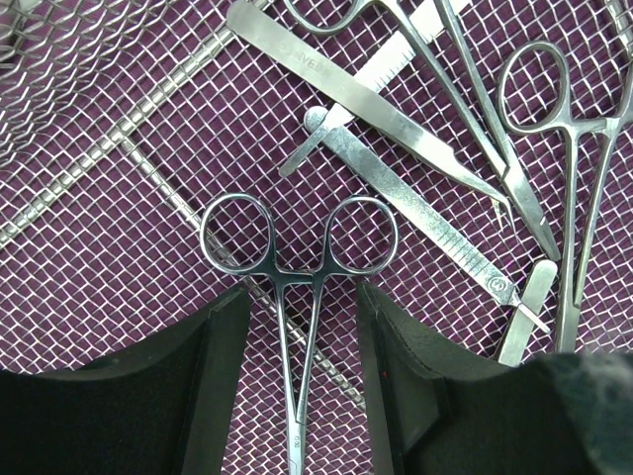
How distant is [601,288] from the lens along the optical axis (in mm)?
156

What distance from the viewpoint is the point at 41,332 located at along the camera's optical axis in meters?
0.156

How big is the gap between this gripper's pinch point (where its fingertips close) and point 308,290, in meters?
0.005

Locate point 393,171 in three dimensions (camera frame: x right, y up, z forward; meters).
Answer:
(0.025, 0.025, 0.135)

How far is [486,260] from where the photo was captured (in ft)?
0.487

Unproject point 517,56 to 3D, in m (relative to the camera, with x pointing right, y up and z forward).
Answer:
(0.062, 0.058, 0.121)

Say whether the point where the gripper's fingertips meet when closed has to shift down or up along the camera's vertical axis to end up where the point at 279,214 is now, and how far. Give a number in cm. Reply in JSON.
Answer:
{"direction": "up", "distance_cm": 2.9}

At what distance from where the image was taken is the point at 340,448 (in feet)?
0.598

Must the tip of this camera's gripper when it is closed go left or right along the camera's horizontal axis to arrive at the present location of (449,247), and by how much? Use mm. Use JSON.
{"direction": "right", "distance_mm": 56}

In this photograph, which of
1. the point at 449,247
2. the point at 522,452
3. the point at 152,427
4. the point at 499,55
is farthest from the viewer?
the point at 449,247

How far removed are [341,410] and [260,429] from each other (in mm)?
39

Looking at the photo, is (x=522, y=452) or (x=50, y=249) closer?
(x=522, y=452)

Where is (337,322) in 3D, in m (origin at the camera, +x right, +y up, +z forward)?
(0.007, -0.032, 0.158)

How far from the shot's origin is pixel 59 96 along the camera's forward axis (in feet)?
0.382

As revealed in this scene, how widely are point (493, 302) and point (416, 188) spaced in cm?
5.9

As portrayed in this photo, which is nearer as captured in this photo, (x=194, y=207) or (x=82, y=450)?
(x=82, y=450)

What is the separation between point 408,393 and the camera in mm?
61

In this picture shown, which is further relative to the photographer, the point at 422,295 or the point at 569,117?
the point at 422,295

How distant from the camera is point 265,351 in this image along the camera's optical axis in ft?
0.534

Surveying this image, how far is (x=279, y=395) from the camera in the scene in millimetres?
171

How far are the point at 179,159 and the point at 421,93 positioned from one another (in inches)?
3.37

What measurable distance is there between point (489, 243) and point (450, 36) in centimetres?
7.5

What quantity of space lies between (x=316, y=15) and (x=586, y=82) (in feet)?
0.302

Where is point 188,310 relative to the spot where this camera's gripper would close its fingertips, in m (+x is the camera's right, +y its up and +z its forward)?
(-0.045, -0.008, 0.005)

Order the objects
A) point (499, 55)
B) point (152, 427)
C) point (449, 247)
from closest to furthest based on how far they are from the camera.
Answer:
1. point (152, 427)
2. point (499, 55)
3. point (449, 247)

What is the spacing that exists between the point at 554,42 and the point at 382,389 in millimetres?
121

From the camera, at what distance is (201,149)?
13.3 centimetres
